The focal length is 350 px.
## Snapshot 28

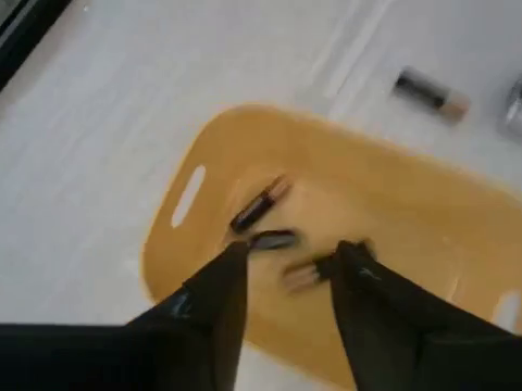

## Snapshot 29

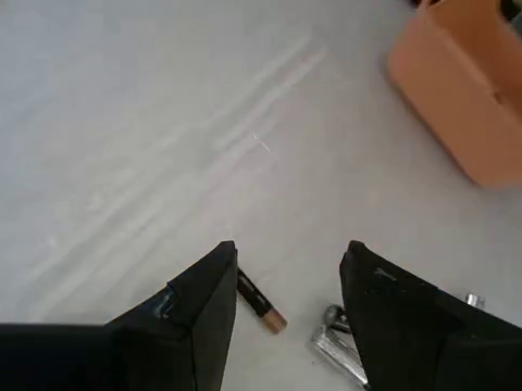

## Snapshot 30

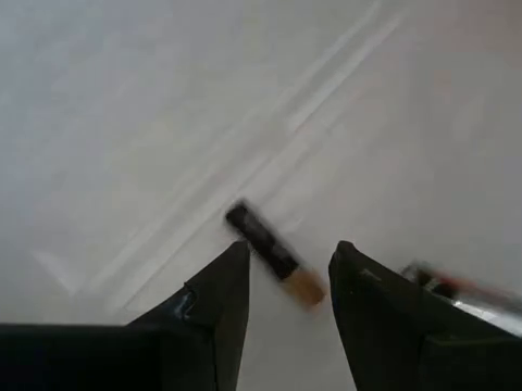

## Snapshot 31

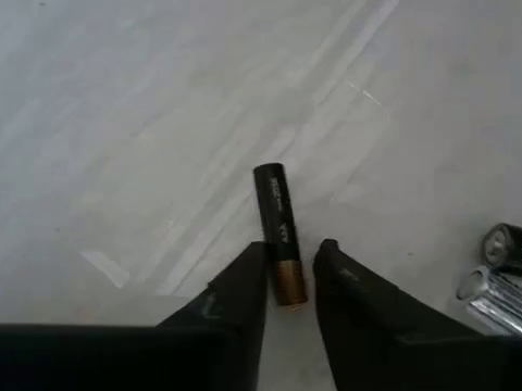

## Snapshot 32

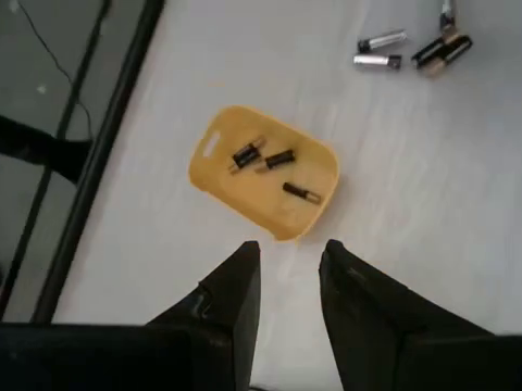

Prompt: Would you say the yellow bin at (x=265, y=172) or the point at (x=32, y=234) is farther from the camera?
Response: The point at (x=32, y=234) is further.

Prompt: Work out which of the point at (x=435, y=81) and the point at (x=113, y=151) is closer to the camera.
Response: It looks like the point at (x=435, y=81) is nearer.

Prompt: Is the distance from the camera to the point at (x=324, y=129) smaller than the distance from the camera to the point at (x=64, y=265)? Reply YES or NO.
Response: YES

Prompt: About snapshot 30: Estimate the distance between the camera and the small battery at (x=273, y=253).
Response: I'd estimate 12.1cm.

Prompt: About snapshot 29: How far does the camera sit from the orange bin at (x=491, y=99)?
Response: It's 22.6cm away.

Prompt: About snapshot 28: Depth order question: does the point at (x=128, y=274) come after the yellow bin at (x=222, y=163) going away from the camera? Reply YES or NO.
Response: YES

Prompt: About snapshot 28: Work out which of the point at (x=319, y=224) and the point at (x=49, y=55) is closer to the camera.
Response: The closer one is the point at (x=319, y=224).

